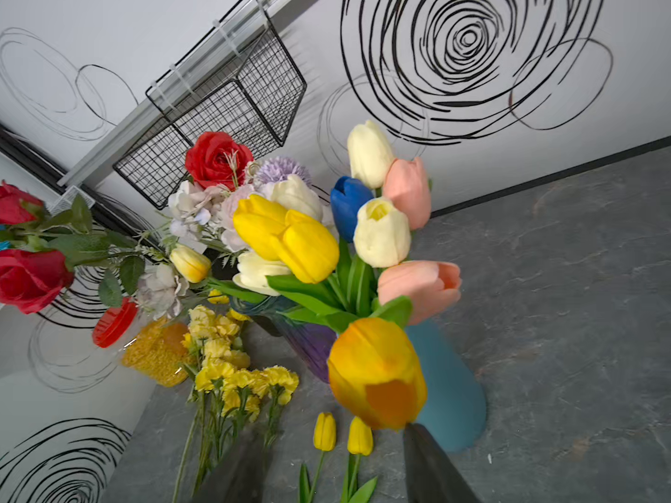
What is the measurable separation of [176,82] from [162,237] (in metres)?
0.278

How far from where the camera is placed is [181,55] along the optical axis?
52.0cm

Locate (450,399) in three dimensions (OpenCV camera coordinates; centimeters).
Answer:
(11.1, 13.4, 30.0)

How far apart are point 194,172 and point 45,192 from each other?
0.659 m

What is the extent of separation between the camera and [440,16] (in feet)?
1.414

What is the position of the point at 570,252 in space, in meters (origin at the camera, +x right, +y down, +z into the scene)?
(0.321, 0.002, 0.430)

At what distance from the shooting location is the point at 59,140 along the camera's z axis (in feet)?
2.306

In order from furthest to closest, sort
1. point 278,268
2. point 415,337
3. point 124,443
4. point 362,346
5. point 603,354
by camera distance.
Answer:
1. point 124,443
2. point 603,354
3. point 415,337
4. point 278,268
5. point 362,346

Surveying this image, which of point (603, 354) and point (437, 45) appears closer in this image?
point (603, 354)

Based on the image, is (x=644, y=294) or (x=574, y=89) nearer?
(x=644, y=294)

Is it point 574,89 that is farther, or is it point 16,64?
point 16,64

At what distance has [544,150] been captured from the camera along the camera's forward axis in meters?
0.525

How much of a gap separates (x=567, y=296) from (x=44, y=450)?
0.995 m

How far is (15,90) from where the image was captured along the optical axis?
2.049ft

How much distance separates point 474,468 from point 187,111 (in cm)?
64.5

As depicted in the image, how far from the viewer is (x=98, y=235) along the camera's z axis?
407mm

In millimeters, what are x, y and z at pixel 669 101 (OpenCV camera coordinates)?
(463, -194, 444)

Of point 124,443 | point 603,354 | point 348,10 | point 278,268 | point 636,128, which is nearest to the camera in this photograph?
point 278,268

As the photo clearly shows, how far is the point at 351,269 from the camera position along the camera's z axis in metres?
0.224

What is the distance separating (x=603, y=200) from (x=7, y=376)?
3.620 ft

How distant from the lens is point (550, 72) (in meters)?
0.451

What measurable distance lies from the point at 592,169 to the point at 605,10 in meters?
0.205

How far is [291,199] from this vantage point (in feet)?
0.730
